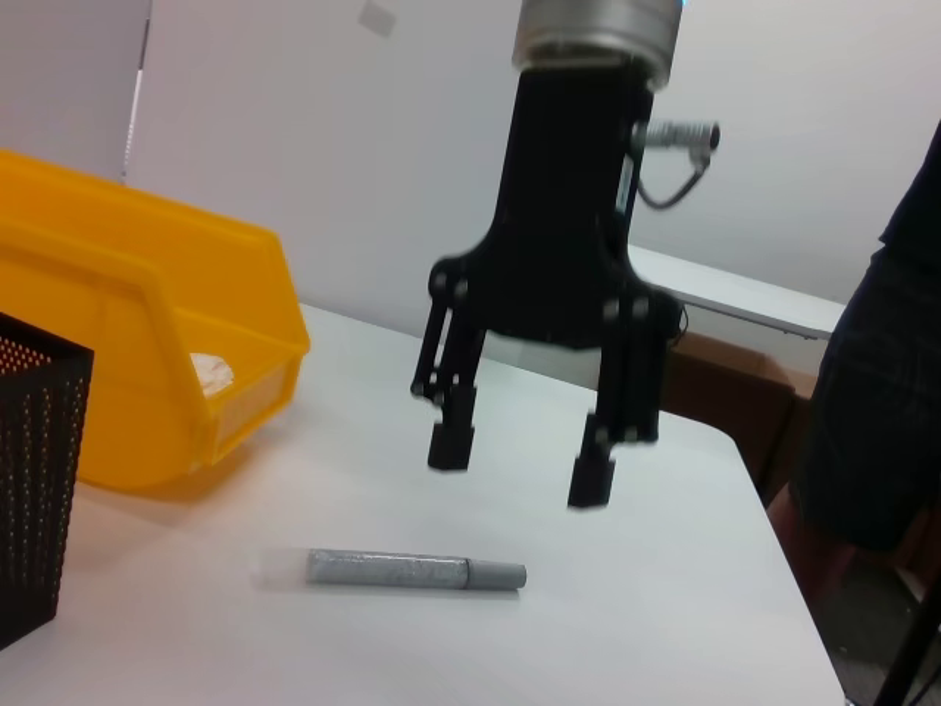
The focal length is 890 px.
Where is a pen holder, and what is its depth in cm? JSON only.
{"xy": [37, 487], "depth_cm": 30.3}
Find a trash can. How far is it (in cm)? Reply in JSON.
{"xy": [134, 339], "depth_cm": 40.1}
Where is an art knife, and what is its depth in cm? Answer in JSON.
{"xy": [415, 568], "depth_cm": 42.1}
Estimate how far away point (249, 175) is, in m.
0.828
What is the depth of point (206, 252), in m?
0.518
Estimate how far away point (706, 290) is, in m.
2.054
